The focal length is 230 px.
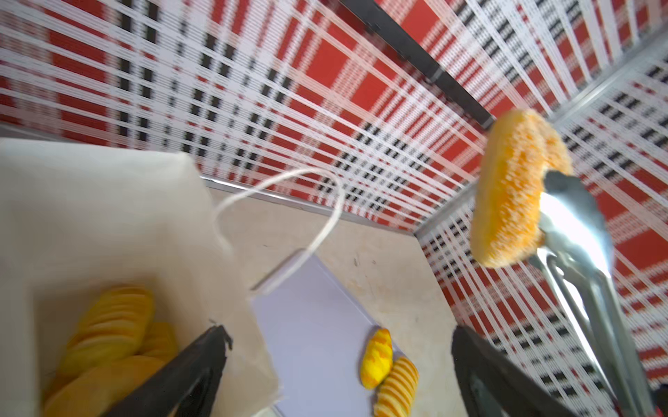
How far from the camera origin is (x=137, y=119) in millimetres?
470

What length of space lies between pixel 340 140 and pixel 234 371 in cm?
52.9

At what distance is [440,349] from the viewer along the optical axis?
65.3 centimetres

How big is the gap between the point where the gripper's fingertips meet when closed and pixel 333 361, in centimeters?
43.9

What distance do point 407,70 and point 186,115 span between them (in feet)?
1.571

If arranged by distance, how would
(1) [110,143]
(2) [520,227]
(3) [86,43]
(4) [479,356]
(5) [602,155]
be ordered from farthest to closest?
(5) [602,155] → (1) [110,143] → (3) [86,43] → (2) [520,227] → (4) [479,356]

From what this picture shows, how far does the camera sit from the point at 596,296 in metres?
0.156

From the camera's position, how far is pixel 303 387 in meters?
0.407

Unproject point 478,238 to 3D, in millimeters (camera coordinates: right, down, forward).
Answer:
(104, 22, 176)

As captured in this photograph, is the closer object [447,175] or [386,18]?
[386,18]

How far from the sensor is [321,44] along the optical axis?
17.45 inches

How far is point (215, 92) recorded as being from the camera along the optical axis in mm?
468

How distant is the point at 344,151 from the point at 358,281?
33.7 cm

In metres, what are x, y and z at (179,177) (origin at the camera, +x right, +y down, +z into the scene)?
(-0.159, -0.027, 0.234)

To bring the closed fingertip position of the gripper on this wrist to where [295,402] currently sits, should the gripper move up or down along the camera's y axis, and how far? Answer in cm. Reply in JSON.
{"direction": "down", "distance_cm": 25.3}

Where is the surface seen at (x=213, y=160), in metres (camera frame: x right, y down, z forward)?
(-0.314, -0.106, 0.585)

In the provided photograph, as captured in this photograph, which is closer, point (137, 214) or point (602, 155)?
point (137, 214)

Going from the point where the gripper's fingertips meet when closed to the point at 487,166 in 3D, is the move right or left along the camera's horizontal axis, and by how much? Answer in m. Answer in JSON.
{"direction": "right", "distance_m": 0.108}

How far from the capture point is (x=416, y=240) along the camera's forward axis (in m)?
0.951

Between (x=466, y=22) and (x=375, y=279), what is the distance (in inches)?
23.50

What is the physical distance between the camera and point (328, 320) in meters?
0.513

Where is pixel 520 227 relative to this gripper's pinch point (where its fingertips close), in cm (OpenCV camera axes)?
(11.8, -3.8, 5.8)

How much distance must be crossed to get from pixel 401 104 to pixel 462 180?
0.426 metres

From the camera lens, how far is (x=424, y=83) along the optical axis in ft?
1.797

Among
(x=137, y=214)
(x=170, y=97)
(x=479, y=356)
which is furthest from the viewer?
(x=170, y=97)

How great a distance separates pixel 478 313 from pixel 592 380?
0.888ft

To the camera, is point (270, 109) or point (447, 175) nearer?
point (270, 109)
